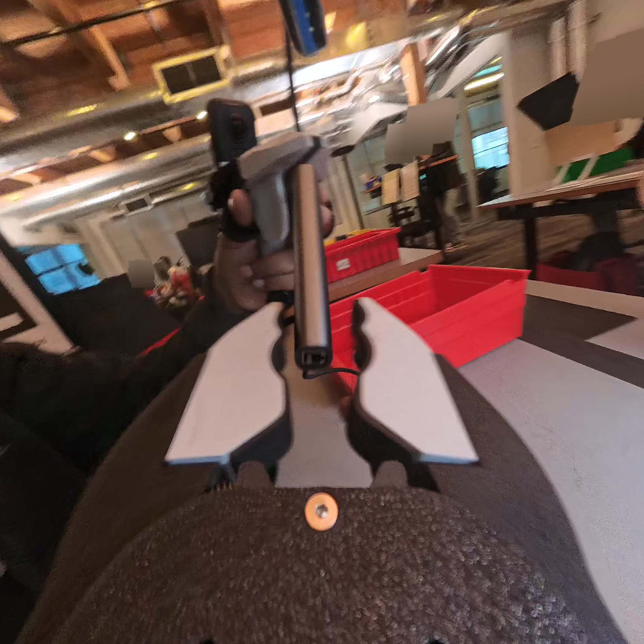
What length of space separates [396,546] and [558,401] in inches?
13.78

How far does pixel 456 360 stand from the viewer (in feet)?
1.262

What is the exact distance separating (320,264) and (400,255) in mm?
944

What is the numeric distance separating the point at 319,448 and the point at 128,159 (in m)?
5.840

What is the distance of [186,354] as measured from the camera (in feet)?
1.067

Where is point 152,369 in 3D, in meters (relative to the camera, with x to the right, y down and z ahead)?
(-0.216, 0.061, 0.345)

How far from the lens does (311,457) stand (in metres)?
0.328

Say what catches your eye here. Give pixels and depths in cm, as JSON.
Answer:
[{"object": "hub", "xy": [310, 261], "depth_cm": 11.9}]

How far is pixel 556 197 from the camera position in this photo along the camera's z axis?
1.492 metres

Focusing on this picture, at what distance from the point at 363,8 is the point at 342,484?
202.30 inches

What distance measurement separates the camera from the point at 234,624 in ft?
0.124

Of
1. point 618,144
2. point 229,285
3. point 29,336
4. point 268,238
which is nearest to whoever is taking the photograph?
point 268,238

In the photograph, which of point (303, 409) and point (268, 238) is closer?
point (268, 238)

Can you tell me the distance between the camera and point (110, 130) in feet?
10.055

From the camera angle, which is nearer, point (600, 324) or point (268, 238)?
point (268, 238)

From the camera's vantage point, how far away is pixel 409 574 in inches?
1.66

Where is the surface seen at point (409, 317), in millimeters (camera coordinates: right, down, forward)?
(184, -9, 571)

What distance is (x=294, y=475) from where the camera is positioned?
31.0cm
